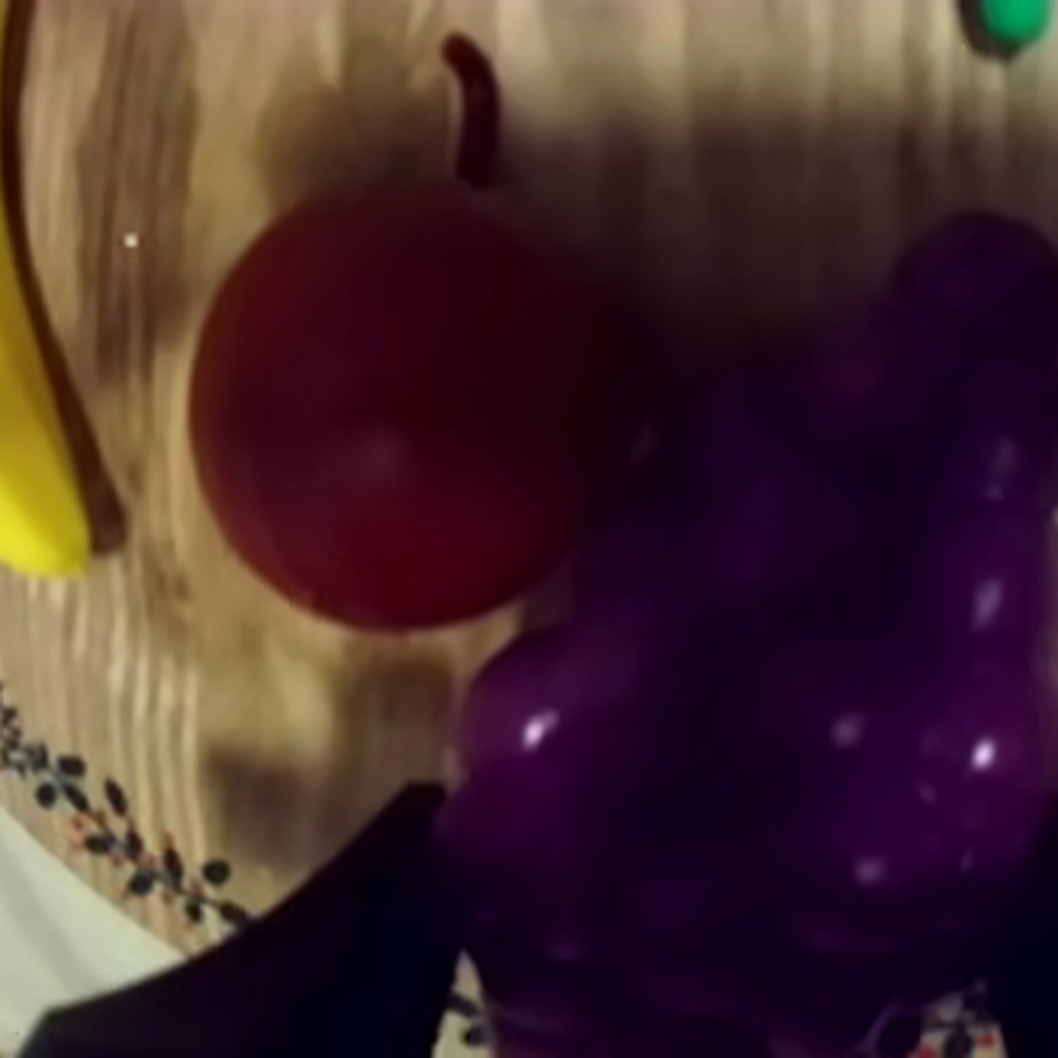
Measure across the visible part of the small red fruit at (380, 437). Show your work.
Real size ≈ 4.7 cm
Edge pixels: (267, 584), (532, 240)
Apparent size = √((532 − 267)² + (584 − 240)²) = 434 px
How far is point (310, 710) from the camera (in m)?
0.173
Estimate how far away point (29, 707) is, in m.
0.181
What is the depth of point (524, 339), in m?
0.107
